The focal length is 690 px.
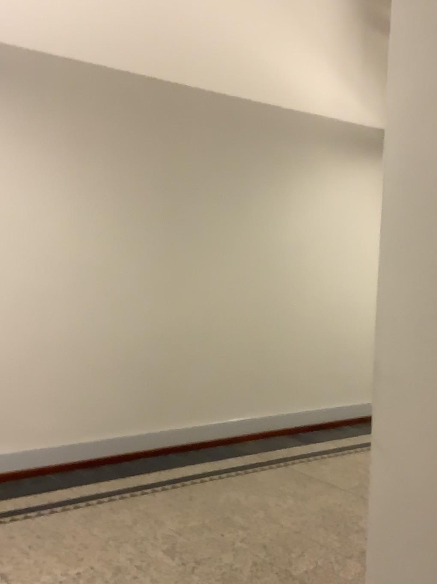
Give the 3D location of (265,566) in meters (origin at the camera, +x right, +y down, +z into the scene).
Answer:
(0.24, 1.40, 3.53)

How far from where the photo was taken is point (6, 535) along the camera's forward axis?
3.84 metres

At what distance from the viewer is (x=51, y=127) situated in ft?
16.2

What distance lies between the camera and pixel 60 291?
503 cm

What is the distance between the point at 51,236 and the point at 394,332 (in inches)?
140

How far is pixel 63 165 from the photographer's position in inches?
198

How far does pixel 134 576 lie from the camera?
3.38 m

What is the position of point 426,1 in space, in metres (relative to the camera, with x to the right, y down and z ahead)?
(0.55, -0.76, 1.79)

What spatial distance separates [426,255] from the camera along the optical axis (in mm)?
1778

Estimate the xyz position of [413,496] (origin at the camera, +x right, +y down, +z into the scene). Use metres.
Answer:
(0.51, 0.54, 1.80)

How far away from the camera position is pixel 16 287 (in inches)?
191

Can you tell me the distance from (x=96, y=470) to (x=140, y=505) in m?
0.78

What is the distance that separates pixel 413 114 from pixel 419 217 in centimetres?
28

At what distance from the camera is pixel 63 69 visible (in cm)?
499

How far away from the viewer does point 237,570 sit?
11.4 ft
